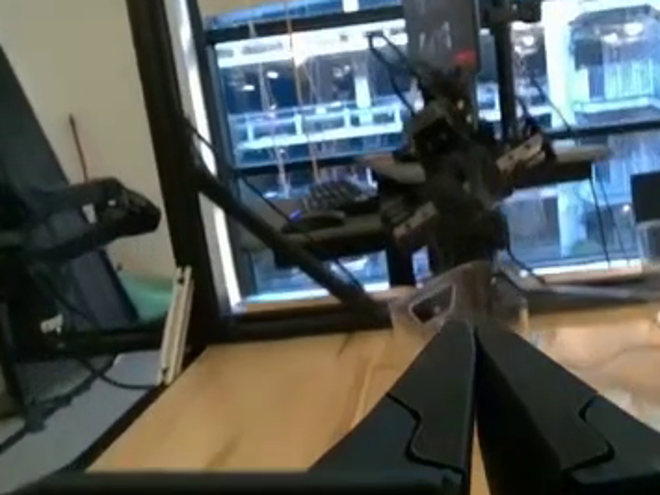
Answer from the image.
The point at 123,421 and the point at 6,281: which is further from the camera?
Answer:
The farther one is the point at 6,281.
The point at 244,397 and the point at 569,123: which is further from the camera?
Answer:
The farther one is the point at 569,123.
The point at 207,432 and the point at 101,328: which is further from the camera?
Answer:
The farther one is the point at 101,328.
